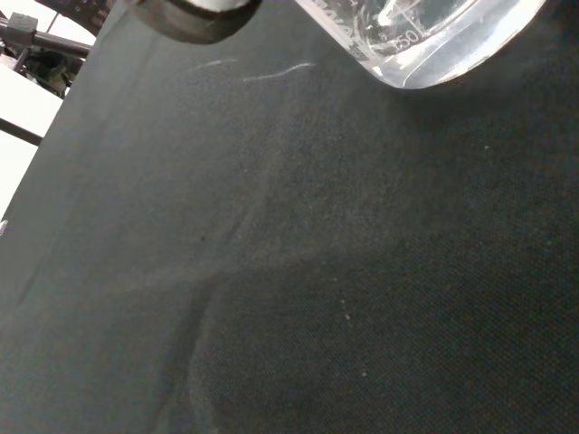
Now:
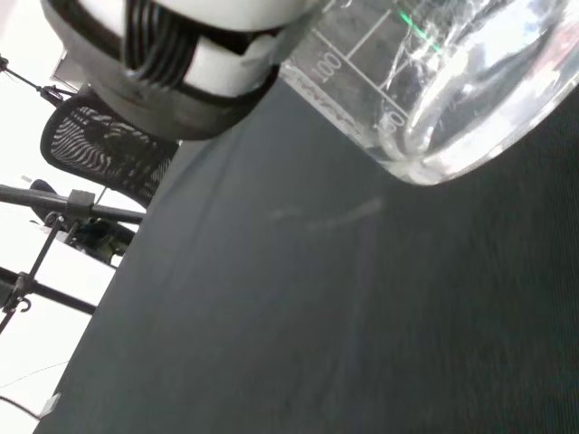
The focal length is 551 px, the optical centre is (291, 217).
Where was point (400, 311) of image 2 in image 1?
[304, 167]
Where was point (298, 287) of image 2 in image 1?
[225, 138]
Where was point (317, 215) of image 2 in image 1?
[251, 68]
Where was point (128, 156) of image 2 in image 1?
out of view
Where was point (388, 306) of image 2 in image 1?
[296, 161]
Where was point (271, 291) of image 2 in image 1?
[202, 140]
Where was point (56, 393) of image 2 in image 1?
[4, 220]
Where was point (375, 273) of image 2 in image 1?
[291, 131]
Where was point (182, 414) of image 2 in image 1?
[115, 244]
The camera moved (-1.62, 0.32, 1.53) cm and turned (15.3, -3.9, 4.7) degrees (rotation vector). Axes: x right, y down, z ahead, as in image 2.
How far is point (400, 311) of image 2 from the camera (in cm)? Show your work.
In image 1: (304, 167)
Lens distortion: small
Without the rotation = (304, 167) rotated by (-15.3, 3.9, -4.7) degrees = (344, 313)
Disparity in x = 344 - 400 = -56 px
Pixels from centre = 344 - 291 = 53 px
Depth = (focal length * move right - pixels from centre * move ahead) / disparity = (551 * (-1.62) - 53 * 1.53) / (-56) = (-892.62 - 81.09) / (-56) = -973.71 / (-56) = 17.4 cm
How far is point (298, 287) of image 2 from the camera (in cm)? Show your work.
In image 1: (225, 138)
Lens distortion: small
Without the rotation = (225, 138) rotated by (-15.3, 3.9, -4.7) degrees = (263, 290)
Disparity in x = 263 - 298 = -35 px
Pixels from centre = 263 - 291 = -28 px
Depth = (focal length * move right - pixels from centre * move ahead) / disparity = (551 * (-1.62) - (-28) * 1.53) / (-35) = (-892.62 - (-42.84)) / (-35) = -849.78 / (-35) = 24.3 cm
